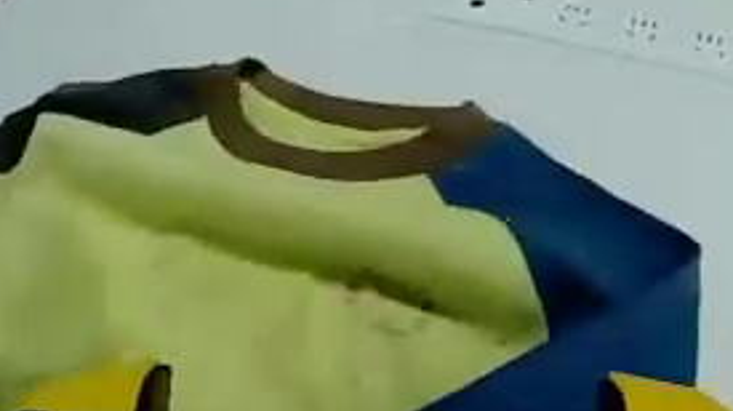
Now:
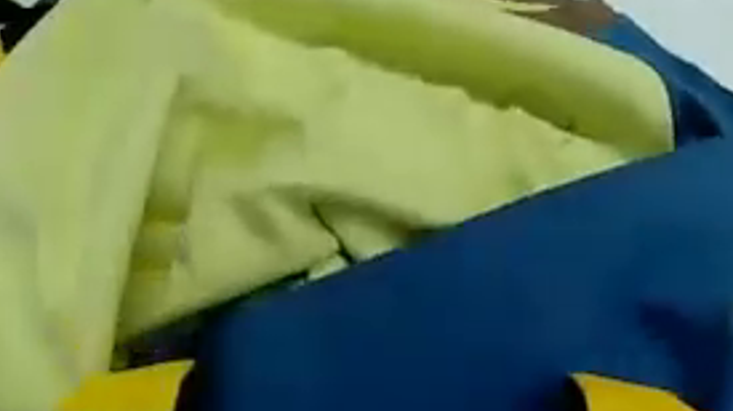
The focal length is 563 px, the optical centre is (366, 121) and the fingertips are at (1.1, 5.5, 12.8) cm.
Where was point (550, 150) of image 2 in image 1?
[404, 343]
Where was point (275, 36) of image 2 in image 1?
[125, 224]
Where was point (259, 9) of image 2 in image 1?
[108, 196]
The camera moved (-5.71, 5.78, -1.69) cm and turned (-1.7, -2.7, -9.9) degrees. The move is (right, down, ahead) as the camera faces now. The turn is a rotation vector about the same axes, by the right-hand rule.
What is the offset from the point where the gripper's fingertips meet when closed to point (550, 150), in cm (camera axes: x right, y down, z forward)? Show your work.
In image 1: (404, 343)
Lens distortion: small
Corrected for the turn = (404, 343) rotated by (1.7, 2.7, 9.9) degrees = (393, 330)
Shift in y = 330 - 150 = 180 px
Pixels from centre = 330 - 121 = 209 px
Depth = (focal length * move down - pixels from centre * move ahead) / shift = (563 * 5.78 - 209 * (-1.69)) / 180 = (3254.14 - (-353.21)) / 180 = 3607.35 / 180 = 20.0 cm
Right of the camera ~ 6.8 cm
Down from the camera ~ 1.1 cm
Offset = (right, down, depth) - fingertips = (6.8, 1.1, 20.0) - (1.1, 5.5, 12.8) = (5.7, -4.4, 7.2) cm
Between the fingers? no
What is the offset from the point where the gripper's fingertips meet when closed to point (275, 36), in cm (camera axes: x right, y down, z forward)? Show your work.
In image 1: (125, 224)
Lens distortion: too large to triangulate
Depth by eye ~ 24.9 cm
Right of the camera = (x - centre x) * depth / focal length = (275 - 366) * 24.9 / 563 = -4.0 cm
Down from the camera = (y - centre y) * depth / focal length = (36 - 121) * 24.9 / 563 = -3.8 cm
Offset = (right, down, depth) - fingertips = (-4.0, -3.8, 24.9) - (1.1, 5.5, 12.8) = (-5.1, -9.3, 12.1) cm
Between the fingers? no
